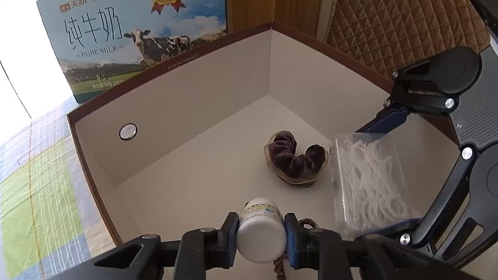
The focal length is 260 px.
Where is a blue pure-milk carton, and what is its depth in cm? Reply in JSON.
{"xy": [134, 22], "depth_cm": 27.9}
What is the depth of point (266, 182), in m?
0.285
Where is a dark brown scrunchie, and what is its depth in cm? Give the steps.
Pixel: (295, 160)
Edge pixels: (266, 145), (320, 172)
Span in pixels = √((320 - 266)² + (172 - 145)²) = 60 px
Actual span ≈ 6.2 cm
Depth = focal length · actual span / span in pixels = 260 · 6.2 / 60 = 26.9 cm
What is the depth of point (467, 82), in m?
0.129
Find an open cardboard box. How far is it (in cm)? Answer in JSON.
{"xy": [183, 100], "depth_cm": 27.0}
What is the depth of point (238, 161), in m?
0.300
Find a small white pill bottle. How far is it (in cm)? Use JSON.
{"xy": [260, 234], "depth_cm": 12.8}
